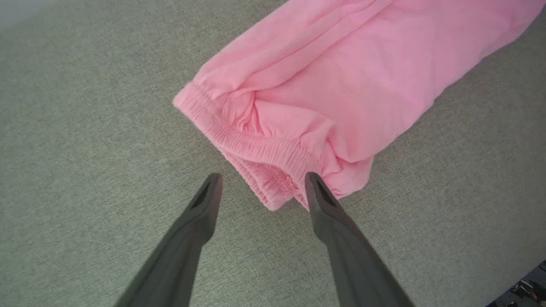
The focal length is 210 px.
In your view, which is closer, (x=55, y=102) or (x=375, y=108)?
(x=375, y=108)

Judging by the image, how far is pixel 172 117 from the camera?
0.548 feet

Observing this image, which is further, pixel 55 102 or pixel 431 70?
pixel 55 102

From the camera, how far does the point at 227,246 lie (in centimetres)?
15.7

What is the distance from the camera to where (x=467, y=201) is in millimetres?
171

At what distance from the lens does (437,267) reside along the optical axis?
0.558ft

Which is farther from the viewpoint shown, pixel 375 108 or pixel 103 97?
pixel 103 97

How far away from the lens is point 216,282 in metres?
0.156

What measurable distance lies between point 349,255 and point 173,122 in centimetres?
15.5

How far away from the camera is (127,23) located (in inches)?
7.34

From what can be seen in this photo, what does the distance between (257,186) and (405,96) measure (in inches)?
4.92

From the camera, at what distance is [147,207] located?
15.8 cm

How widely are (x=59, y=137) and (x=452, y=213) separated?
0.336m

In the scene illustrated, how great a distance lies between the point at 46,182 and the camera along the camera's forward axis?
6.42 inches

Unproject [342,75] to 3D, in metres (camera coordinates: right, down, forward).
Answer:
(0.051, -0.052, 0.150)

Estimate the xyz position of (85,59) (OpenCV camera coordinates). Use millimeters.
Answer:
(-167, -80, 181)

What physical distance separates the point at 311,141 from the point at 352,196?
64 millimetres

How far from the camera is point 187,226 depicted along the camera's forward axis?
70 mm

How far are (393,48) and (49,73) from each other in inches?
11.64

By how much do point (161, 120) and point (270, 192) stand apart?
105 mm

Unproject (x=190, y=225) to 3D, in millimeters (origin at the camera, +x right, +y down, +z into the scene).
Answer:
(-27, 26, 71)
